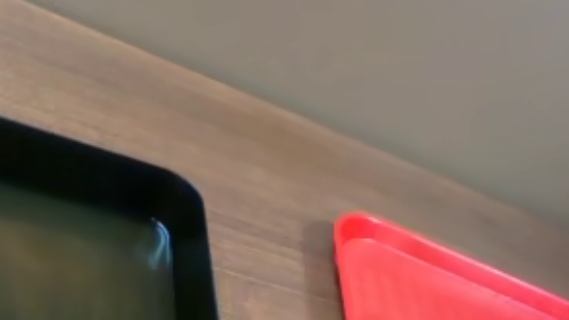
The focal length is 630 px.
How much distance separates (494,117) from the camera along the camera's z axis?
65.2 cm

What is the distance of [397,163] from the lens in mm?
630

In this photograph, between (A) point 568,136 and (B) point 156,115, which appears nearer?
(B) point 156,115

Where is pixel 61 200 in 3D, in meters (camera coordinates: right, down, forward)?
(-0.120, 0.022, 0.333)

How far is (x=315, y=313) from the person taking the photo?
0.385 meters

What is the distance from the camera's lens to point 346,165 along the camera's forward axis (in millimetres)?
564

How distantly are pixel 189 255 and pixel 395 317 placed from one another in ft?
0.530

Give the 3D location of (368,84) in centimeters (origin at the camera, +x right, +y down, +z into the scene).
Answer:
(8.1, -7.4, 62.4)

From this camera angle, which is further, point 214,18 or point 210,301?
point 214,18

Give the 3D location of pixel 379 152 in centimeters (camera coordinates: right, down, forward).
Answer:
(9.2, -0.8, 62.6)

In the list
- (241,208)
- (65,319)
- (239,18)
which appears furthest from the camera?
(239,18)

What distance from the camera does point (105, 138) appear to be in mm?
399

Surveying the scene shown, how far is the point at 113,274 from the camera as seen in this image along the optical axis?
1.028ft

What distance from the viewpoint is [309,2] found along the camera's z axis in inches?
22.53

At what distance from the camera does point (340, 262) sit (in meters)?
0.431

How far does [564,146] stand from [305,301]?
41.1 cm

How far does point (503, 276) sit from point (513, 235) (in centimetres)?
14.1

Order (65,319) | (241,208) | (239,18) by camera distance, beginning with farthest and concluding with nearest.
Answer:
(239,18)
(241,208)
(65,319)

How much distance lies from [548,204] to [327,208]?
1.135 ft

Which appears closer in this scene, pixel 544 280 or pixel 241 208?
pixel 241 208

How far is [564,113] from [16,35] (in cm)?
52.0

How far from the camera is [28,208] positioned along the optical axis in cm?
31.5

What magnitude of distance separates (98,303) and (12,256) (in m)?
0.045
